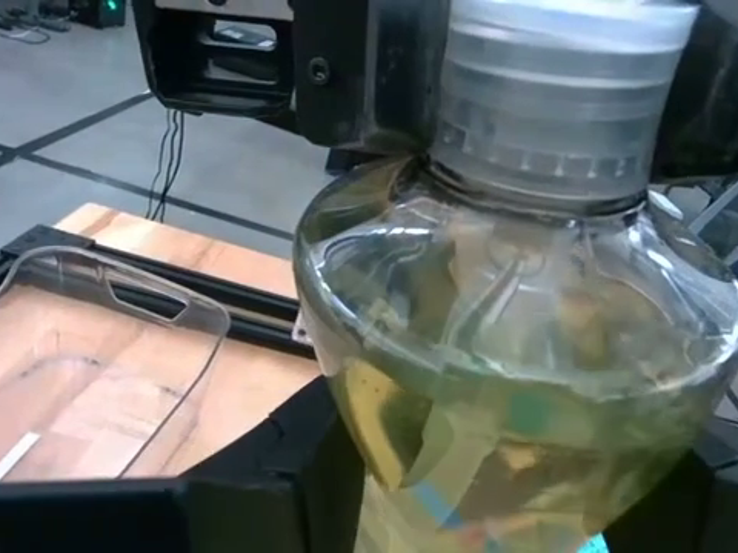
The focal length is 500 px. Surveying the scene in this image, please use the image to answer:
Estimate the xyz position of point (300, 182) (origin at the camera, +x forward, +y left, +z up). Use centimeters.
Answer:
(303.0, 40.1, 56.4)

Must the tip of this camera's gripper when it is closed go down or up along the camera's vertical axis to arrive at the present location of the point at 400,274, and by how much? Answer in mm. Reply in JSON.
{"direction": "up", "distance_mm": 20}

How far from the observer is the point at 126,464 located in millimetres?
402

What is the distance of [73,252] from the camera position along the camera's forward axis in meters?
0.55

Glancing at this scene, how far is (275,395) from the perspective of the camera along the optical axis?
0.50 metres

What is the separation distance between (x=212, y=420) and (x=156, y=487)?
1.485 feet

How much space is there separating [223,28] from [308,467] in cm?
11.5

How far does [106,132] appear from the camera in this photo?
2836 mm

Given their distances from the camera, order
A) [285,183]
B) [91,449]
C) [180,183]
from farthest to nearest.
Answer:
[285,183], [180,183], [91,449]

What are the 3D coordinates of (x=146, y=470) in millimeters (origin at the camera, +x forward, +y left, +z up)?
(402, 172, -152)

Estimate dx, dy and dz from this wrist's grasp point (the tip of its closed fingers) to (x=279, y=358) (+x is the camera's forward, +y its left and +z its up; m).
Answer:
(0.436, 0.115, -0.068)

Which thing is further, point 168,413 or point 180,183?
point 180,183

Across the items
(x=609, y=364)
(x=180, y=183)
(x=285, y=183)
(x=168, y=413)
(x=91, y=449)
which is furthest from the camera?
(x=285, y=183)

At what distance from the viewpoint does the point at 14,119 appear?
2.65 metres

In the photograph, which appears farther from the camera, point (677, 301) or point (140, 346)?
point (140, 346)

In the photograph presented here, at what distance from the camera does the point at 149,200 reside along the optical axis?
240.9 centimetres

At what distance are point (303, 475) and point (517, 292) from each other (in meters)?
0.04

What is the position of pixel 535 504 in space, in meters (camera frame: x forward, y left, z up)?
(0.067, -0.023, -0.032)

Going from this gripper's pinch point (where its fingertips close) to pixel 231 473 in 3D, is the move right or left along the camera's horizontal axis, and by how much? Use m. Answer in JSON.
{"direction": "left", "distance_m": 0.036}

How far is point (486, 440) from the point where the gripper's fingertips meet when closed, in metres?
0.05

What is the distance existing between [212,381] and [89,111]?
119.85 inches

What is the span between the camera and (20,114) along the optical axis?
270.3 centimetres

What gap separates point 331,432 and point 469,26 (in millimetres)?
57

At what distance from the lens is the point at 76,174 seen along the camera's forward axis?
240.0 centimetres

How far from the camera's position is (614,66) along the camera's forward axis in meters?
0.06

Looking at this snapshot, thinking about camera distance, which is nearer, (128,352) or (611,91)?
(611,91)

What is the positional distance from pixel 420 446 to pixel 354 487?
0.079 feet
